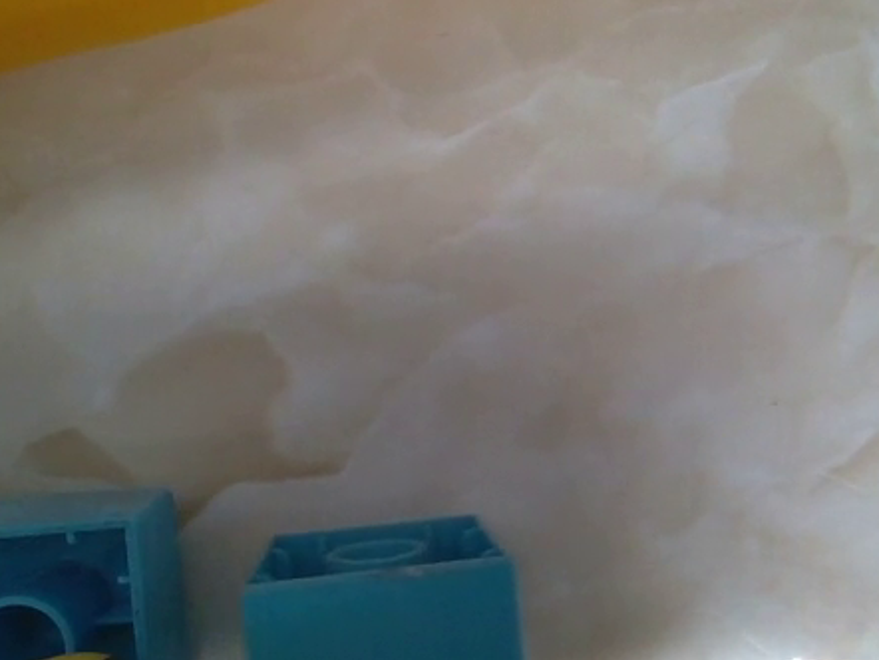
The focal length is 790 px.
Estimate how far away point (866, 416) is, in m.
0.130
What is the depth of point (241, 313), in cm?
11.8
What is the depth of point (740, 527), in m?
0.128
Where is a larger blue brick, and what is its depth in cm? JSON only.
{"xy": [0, 615], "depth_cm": 10.0}
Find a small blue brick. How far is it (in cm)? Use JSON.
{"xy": [384, 647], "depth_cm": 9.0}
